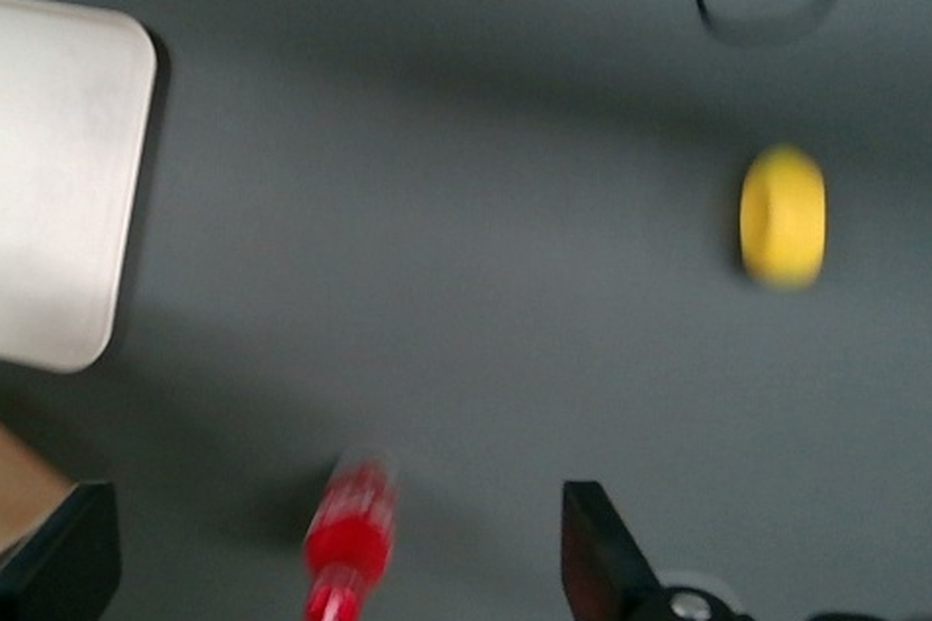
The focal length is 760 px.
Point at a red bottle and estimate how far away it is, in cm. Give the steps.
Location: (347, 543)
Opposite edges: (304, 553), (392, 553)
Size in the image = 392 - 304 = 88 px
Real size ≈ 5.2 cm
Distance = focal length × real size / size in the image = 760 × 5.2 / 88 = 44.9 cm
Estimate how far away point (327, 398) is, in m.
0.565
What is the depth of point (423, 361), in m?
0.558
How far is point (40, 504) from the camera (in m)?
0.361
